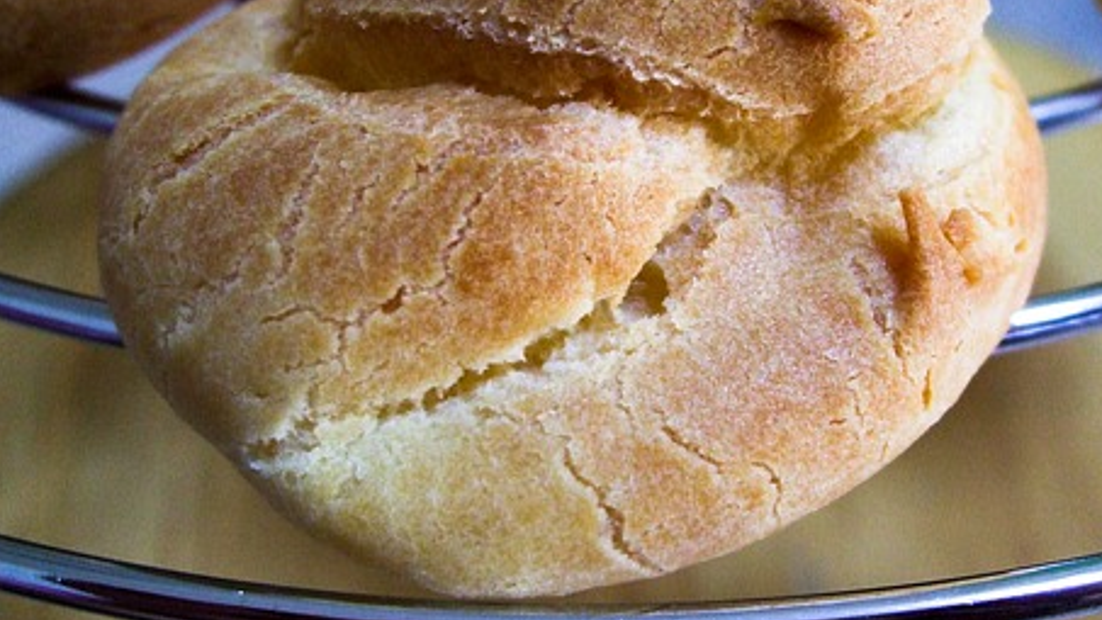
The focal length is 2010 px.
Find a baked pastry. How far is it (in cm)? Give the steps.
Pixel: (582, 195)
Endpoints: (130, 334), (1005, 71)
Size in the image = sqrt((1005 - 130)^2 + (334 - 71)^2) = 914 px
Real size ≈ 7.0 cm
Distance = focal length * real size / size in the image = 2010 * 7.0 / 914 = 15.4 cm
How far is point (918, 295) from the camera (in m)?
0.154
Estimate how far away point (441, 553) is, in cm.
14.9
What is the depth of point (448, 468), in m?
0.149
